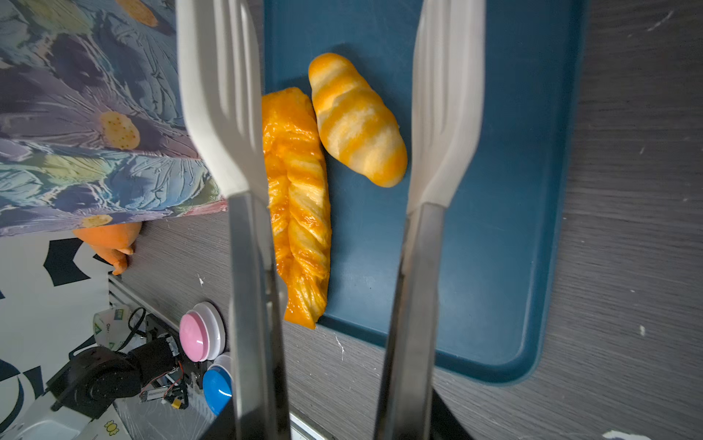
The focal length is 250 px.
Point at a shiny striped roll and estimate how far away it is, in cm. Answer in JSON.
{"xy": [355, 122], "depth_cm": 19.9}
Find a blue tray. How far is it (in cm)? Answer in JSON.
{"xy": [494, 248], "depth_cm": 19.0}
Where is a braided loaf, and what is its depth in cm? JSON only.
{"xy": [300, 198], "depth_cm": 23.3}
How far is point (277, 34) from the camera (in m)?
0.273
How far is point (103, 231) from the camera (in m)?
0.422
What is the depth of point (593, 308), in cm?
16.8
